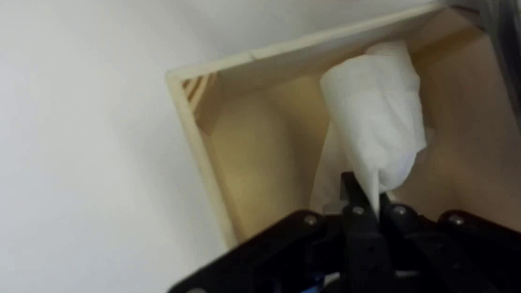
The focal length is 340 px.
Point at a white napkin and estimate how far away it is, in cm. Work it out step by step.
Position in the image: (374, 114)
Opposite edges: (359, 56), (405, 179)
Size in pixels = √((405 − 359)² + (179 − 56)²) = 131 px
Physical size ≈ 5.6 cm
Distance from the camera = focal length × physical size ÷ size in pixels = 340 × 5.6 ÷ 131 = 14.5 cm
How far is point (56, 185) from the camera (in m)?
0.170
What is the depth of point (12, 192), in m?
0.167
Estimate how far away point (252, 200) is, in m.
0.183
